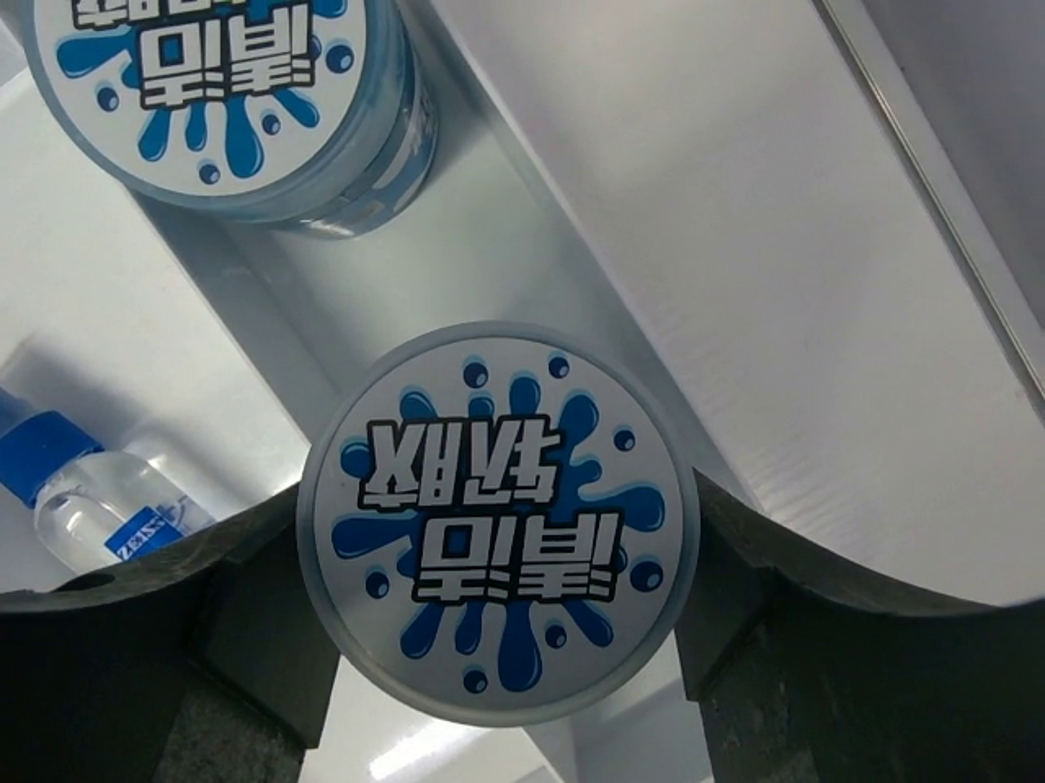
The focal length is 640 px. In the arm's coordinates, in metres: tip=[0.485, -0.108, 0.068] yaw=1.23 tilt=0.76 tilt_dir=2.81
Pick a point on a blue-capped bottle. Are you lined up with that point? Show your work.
Blue-capped bottle: pixel (106, 509)
Where the gripper would land if lowered vertically: (511, 468)
Offset right in the image ~ -0.108 m
Offset up in the image ~ -0.016 m
Image right, in the arm's axes = (cos(yaw), sin(yaw)) = (cos(1.23), sin(1.23)) = (0.334, 0.942)
Image up, in the arm's axes = (-sin(yaw), cos(yaw)) = (-0.942, 0.334)
Move = offset right * image right + offset up * image up = -0.108 * (0.334, 0.942) + (-0.016) * (-0.942, 0.334) = (-0.021, -0.107) m
Target = tip + move = (0.485, -0.108) + (-0.021, -0.107) = (0.464, -0.215) m
Length of the move = sqrt((-0.021)**2 + (-0.107)**2) = 0.109 m
Lined up (within 0.02 m)? 0.109 >= 0.02, so no
